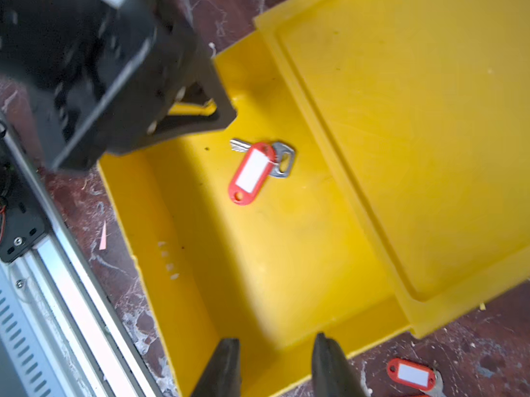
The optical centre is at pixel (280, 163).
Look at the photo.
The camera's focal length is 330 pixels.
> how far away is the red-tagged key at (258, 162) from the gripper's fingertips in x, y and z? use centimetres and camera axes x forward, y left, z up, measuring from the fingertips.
(15.9, 1.3, 5.3)
